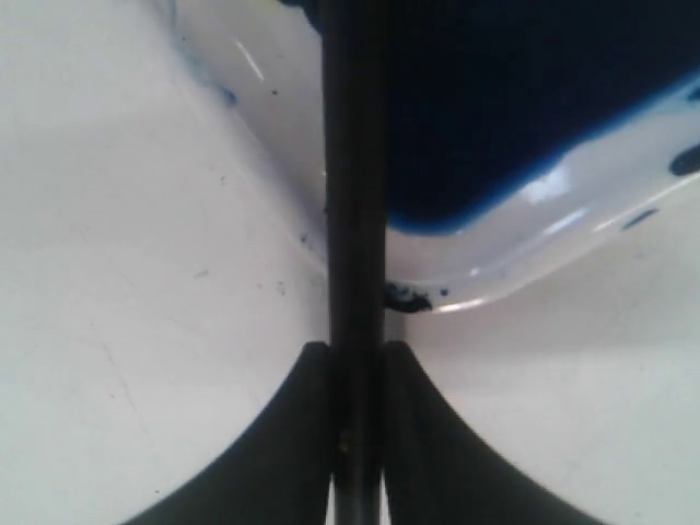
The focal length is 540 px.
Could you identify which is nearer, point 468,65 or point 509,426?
point 468,65

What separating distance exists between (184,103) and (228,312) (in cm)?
5.1

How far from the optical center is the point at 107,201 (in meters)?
0.13

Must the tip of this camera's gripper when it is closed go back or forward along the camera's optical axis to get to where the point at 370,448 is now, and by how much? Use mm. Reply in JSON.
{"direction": "back", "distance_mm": 20}

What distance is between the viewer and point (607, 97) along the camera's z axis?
10.0 cm

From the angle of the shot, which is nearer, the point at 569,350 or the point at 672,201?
the point at 672,201

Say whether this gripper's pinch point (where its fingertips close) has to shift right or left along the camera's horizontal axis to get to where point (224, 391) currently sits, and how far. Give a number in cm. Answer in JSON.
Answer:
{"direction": "left", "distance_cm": 3.5}

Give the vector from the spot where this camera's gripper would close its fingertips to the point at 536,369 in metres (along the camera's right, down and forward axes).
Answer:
(0.041, -0.002, 0.003)

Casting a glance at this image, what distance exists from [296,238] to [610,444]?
8.6 cm

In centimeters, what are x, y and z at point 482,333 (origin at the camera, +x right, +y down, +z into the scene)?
(3.0, 2.2, 12.3)

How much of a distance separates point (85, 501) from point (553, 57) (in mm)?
179

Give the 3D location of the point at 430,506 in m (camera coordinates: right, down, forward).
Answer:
(0.009, 0.031, 0.062)

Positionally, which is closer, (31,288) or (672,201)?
(672,201)

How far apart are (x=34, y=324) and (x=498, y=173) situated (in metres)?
0.13

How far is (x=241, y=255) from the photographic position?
13.0cm

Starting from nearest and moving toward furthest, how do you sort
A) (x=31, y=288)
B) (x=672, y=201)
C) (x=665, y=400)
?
(x=672, y=201) < (x=665, y=400) < (x=31, y=288)

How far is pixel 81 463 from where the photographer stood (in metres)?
0.16

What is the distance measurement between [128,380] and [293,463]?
0.308 ft

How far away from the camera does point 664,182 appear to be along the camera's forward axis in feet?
0.31

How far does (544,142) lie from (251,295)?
0.248 ft

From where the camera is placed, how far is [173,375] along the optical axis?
0.478 feet

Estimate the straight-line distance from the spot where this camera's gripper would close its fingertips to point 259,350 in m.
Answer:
0.03

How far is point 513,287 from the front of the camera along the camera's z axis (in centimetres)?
11.1

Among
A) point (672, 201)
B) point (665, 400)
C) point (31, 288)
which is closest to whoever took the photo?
point (672, 201)

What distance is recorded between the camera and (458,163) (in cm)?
11.0

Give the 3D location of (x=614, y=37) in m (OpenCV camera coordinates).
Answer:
(0.047, -0.036, 0.097)

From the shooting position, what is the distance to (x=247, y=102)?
11.1 cm
